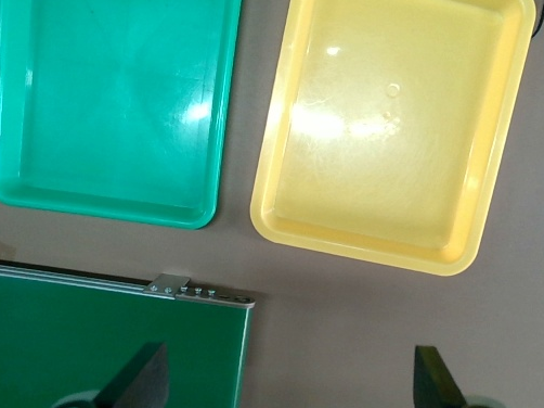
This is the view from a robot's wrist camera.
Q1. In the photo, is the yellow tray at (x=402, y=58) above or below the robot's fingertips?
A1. above

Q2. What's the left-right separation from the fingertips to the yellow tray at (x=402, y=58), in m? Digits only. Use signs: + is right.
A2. 0.106

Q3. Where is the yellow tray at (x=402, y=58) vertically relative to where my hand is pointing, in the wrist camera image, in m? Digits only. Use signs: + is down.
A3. -0.186

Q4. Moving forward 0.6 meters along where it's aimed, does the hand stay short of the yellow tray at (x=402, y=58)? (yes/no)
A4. no

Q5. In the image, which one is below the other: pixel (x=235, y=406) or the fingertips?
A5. pixel (x=235, y=406)

